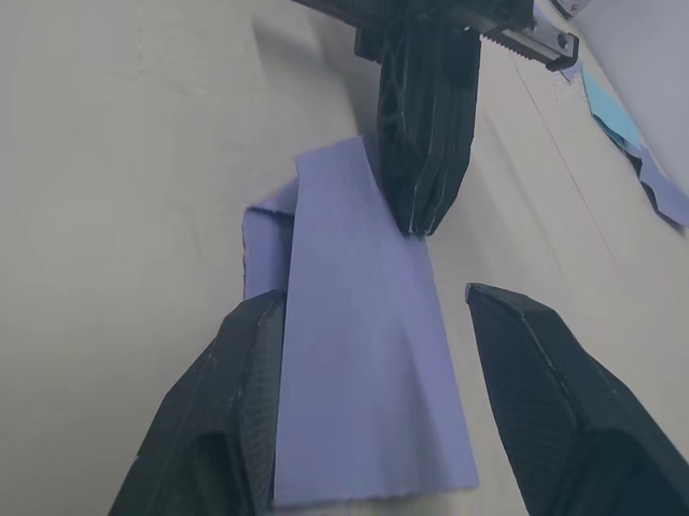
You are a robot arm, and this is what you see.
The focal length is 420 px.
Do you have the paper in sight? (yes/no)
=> Yes.
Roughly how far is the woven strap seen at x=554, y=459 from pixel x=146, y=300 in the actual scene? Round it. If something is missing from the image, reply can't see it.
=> can't see it
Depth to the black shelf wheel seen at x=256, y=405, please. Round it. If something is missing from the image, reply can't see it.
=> can't see it
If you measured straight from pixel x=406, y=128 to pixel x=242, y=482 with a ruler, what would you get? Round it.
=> 4 inches.
